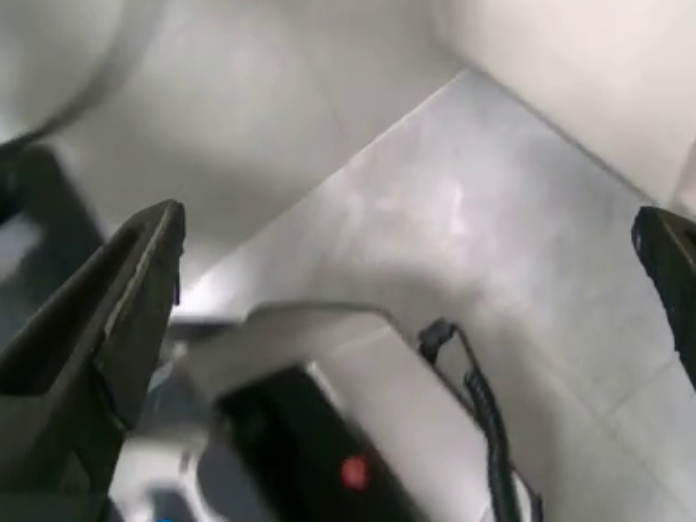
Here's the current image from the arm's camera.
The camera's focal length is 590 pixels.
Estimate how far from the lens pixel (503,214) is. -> 89.1 centimetres
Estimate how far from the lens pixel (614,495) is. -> 70.2 centimetres
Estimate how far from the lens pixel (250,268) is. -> 101.3 centimetres
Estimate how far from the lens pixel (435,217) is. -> 92.0 centimetres
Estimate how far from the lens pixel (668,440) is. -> 70.4 centimetres
